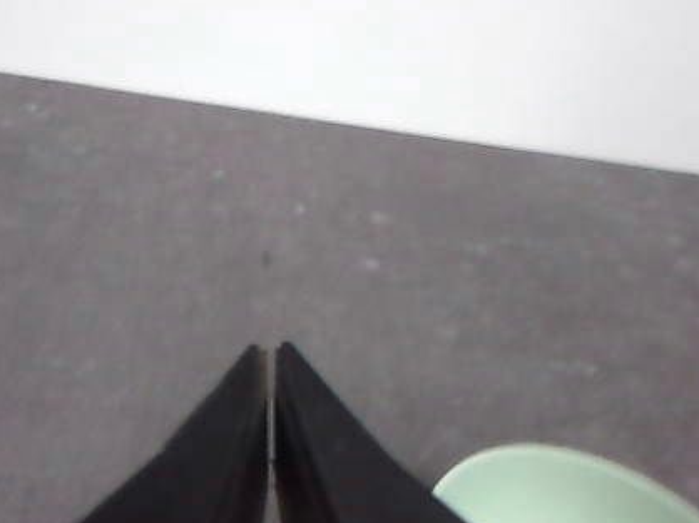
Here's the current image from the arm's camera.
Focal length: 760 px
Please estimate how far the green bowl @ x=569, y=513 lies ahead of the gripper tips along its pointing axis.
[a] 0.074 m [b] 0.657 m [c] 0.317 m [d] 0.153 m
[d]
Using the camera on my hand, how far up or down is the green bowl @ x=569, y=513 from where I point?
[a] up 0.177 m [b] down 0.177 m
[b]
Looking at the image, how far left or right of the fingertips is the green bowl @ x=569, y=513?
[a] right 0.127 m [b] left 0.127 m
[a]
